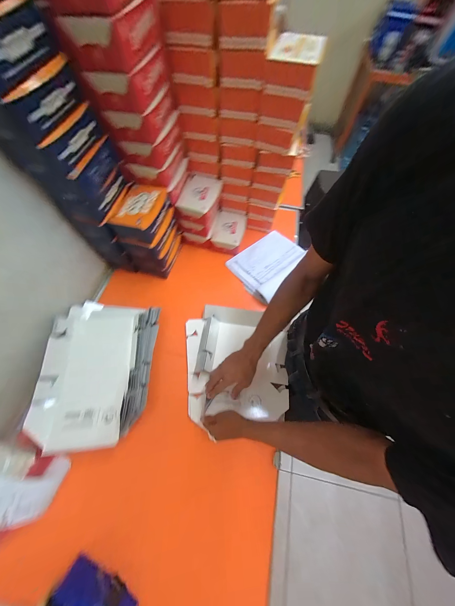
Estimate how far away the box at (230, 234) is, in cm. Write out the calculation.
Edges: (234, 211), (221, 251)
Physical span ≈ 17.5 cm
Span in the image = √((234 - 221)² + (251 - 211)²) = 42 px
Focal length ≈ 190 px
Distance from the camera = focal length × physical span / span in the image = 190 × 17.5 / 42 = 79.2 cm
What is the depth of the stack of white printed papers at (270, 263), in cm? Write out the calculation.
Edges: (287, 238), (247, 291)
Physical span ≈ 26.7 cm
Span in the image = √((287 - 247)² + (291 - 238)²) = 66 px
Distance from the camera = focal length × physical span / span in the image = 190 × 26.7 / 66 = 76.9 cm
